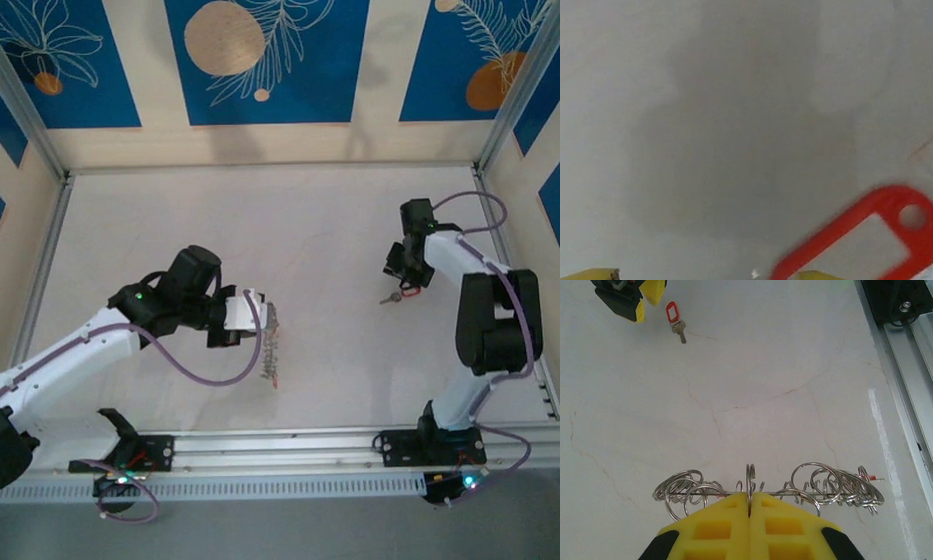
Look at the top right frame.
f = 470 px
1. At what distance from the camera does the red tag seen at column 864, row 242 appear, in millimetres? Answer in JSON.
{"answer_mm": 126}
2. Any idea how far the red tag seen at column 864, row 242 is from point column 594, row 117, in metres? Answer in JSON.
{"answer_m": 0.077}
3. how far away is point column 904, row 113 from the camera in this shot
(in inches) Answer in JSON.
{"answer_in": 4.6}
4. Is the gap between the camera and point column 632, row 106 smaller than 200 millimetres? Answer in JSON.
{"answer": true}
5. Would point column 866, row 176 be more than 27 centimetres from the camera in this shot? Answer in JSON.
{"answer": false}
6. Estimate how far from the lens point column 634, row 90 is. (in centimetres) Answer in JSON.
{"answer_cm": 11.8}
